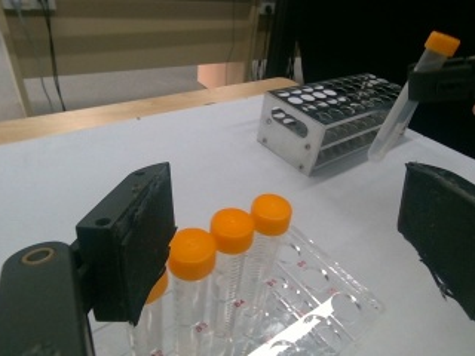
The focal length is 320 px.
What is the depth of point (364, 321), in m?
0.175
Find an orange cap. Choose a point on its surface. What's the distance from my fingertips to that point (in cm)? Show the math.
Where the fingertips would meet: at (281, 183), depth ≈ 11.2 cm
Orange cap: at (193, 246), depth ≈ 13.5 cm
Ahead = object depth − fingertip depth = 13.5 − 11.2 = 2.3 cm
Right of the fingertips ≈ -3.5 cm
Down from the fingertips ≈ 2.7 cm
Straight-line distance = √(ahead² + right² + down²) = √(2.3² + (-3.5)² + 2.7²) = 5.0 cm
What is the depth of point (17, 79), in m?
1.322
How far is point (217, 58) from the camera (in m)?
1.779
